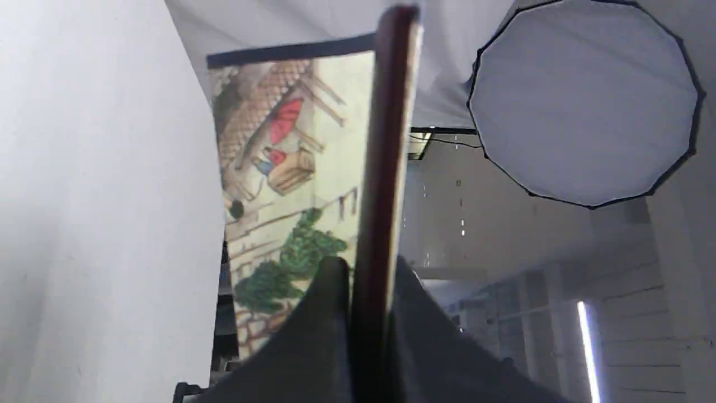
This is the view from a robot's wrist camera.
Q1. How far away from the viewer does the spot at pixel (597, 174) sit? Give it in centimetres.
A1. Approximately 189.9 cm.

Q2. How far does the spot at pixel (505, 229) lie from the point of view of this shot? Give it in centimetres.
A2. Approximately 462.2 cm.

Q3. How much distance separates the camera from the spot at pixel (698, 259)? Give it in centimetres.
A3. Approximately 292.1 cm.

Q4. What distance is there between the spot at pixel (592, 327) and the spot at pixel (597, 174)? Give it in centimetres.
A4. Approximately 236.8 cm.

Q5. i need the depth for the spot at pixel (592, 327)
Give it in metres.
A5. Approximately 3.782 m.

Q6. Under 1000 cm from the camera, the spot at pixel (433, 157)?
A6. Yes.

